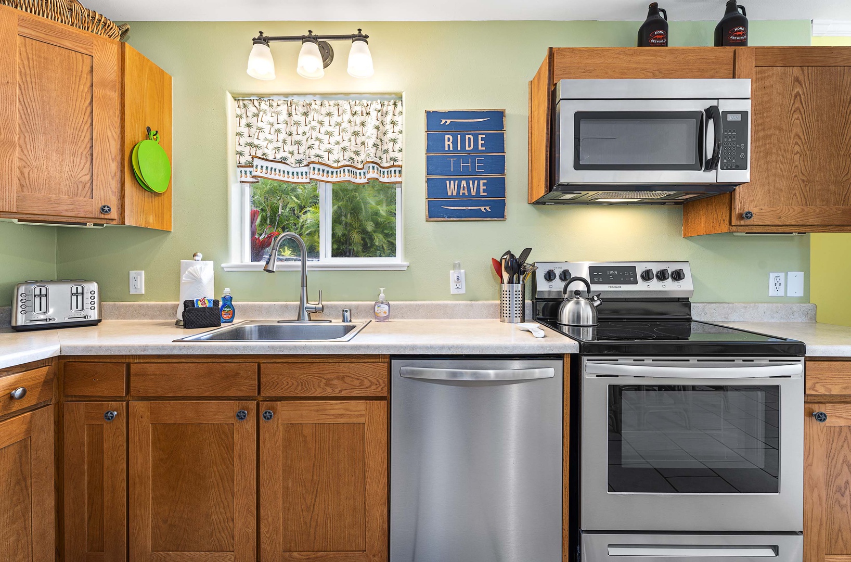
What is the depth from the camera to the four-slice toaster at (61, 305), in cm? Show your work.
Edges: (11, 308), (100, 301)
Real size across the line of sight ≈ 38.6 cm
Size in pixels = √((100 − 11)² + (308 − 301)²) = 89 px
Focal length ≈ 420 px
Depth = focal length × real size / size in pixels = 420 × 38.6 / 89 = 182.2 cm
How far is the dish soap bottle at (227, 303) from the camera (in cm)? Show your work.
Edges: (225, 288), (227, 323)
Real size across the line of sight ≈ 16.5 cm
Size in pixels = √((227 − 225)² + (323 − 288)²) = 35 px
Depth = focal length × real size / size in pixels = 420 × 16.5 / 35 = 198.0 cm
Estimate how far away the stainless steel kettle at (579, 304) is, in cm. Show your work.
Edges: (579, 276), (579, 326)
Real size across the line of sight ≈ 21.3 cm
Size in pixels = 326 − 276 = 50 px
Depth = focal length × real size / size in pixels = 420 × 21.3 / 50 = 178.9 cm
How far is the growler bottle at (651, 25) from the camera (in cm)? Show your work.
Edges: (653, 2), (653, 46)
Real size across the line of sight ≈ 20.2 cm
Size in pixels = 46 − 2 = 44 px
Depth = focal length × real size / size in pixels = 420 × 20.2 / 44 = 192.8 cm
